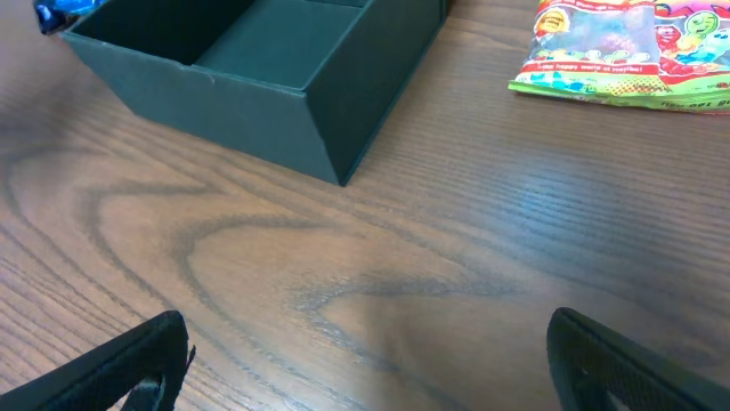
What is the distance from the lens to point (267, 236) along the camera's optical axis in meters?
0.228

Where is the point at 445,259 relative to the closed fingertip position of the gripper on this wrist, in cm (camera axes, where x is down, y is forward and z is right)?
(-0.4, 10.7, 4.6)

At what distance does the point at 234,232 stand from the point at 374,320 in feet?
0.349

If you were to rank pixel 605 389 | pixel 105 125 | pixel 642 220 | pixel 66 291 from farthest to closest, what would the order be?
1. pixel 105 125
2. pixel 66 291
3. pixel 642 220
4. pixel 605 389

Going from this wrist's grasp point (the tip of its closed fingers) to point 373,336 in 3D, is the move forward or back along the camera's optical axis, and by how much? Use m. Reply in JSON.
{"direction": "forward", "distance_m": 0.092}

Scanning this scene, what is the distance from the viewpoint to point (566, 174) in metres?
0.215

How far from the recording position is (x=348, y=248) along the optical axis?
8.46 inches

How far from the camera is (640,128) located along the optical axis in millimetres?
222

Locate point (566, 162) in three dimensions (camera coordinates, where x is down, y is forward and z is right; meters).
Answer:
(-0.024, 0.219, 0.122)

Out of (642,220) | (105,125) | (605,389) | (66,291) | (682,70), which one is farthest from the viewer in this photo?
(105,125)

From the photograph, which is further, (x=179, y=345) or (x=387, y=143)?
(x=387, y=143)

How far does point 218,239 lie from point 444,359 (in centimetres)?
15.2

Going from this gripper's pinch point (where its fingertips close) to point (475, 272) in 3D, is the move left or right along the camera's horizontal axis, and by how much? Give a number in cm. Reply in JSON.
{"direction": "right", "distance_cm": 6.0}

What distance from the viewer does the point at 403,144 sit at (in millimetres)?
247

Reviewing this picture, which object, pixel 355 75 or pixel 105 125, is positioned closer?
pixel 355 75

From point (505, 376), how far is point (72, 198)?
315 mm

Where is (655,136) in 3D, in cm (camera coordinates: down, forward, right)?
(-4.0, 21.8, 17.5)

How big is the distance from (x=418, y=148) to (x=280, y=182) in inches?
3.72

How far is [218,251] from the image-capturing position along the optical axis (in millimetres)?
229

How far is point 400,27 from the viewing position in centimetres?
23.7

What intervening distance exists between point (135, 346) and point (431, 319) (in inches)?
5.54

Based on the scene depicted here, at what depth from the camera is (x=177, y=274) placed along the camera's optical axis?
0.741 ft

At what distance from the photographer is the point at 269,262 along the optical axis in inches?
8.62

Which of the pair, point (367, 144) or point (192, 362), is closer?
point (192, 362)

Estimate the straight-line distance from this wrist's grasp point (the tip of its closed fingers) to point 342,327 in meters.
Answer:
0.102

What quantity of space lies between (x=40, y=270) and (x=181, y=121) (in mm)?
136

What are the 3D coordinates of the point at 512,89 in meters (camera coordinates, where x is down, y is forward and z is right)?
(-0.076, 0.245, 0.100)
